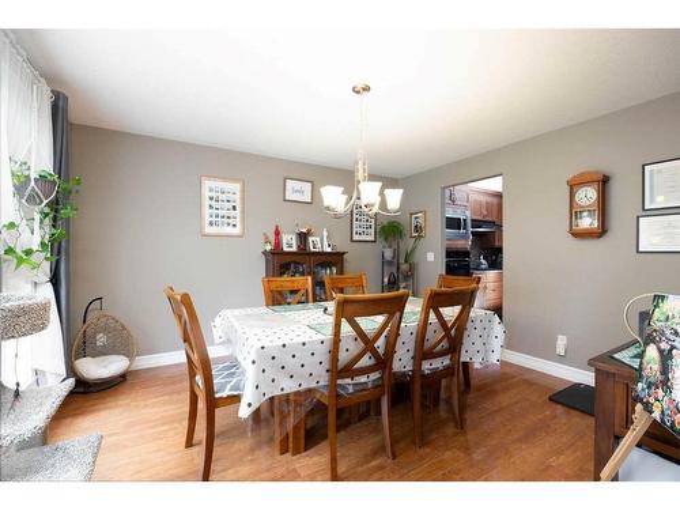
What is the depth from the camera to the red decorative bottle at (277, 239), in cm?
343.9
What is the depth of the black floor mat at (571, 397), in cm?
229.1
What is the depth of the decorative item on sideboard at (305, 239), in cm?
363.5
